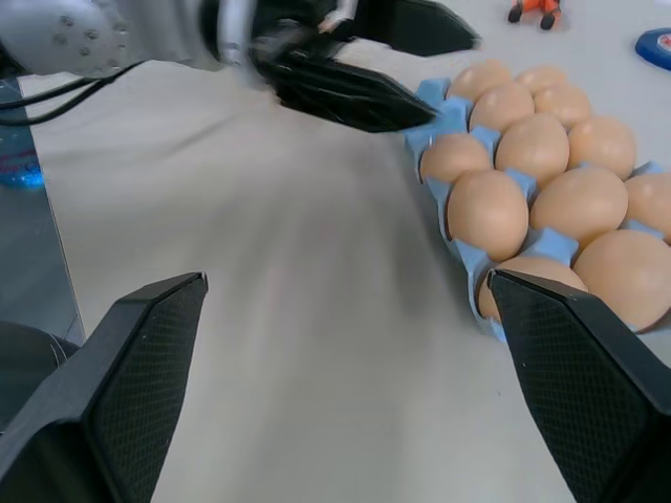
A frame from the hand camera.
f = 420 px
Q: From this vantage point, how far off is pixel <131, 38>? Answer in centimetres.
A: About 22 centimetres from the camera.
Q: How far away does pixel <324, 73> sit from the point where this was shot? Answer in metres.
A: It's about 0.18 metres away.
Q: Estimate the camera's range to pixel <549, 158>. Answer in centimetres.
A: Close to 24 centimetres.
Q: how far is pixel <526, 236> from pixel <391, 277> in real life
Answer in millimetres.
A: ~73 millimetres
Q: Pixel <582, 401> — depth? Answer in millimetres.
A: Estimated at 68 millimetres.
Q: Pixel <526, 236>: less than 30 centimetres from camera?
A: yes
